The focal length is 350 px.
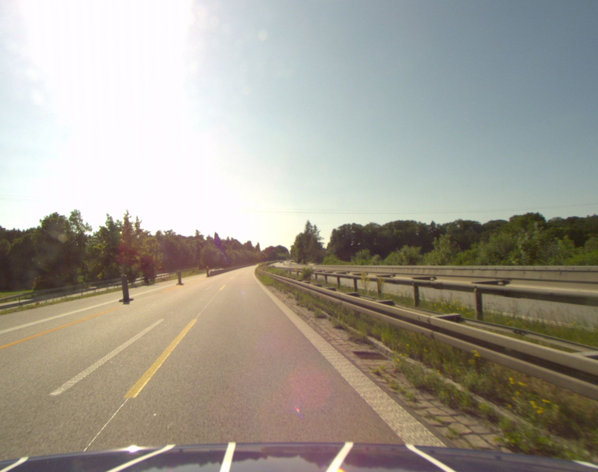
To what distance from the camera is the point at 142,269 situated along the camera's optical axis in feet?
137

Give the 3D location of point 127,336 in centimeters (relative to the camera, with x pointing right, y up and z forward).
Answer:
(-417, -242, 758)

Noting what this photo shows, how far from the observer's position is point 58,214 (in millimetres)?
53965

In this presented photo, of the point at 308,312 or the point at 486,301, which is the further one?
the point at 308,312

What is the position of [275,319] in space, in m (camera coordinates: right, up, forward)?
(-0.77, -2.55, 10.38)

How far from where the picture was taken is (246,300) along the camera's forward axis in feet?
51.3

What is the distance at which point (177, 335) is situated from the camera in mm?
7728

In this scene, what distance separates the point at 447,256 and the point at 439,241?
9.68 ft

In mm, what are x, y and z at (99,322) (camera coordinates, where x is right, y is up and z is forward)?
(-6153, -2617, 9518)

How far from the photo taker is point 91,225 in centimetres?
6389

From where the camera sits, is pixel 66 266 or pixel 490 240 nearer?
pixel 490 240

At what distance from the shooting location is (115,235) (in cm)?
3212

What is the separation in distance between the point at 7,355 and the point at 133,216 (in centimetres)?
3160

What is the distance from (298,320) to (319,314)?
646 millimetres

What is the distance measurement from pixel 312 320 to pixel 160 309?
19.8ft

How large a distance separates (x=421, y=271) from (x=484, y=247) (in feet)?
24.6

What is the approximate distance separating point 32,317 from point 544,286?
18.6 meters

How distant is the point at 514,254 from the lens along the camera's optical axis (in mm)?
25358

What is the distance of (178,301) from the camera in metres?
15.3

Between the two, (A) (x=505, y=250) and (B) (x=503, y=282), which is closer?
(B) (x=503, y=282)

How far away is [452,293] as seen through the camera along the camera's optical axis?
665cm

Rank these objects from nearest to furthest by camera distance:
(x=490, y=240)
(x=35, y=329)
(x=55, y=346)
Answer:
1. (x=55, y=346)
2. (x=35, y=329)
3. (x=490, y=240)

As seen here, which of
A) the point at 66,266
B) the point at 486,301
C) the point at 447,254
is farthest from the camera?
the point at 66,266
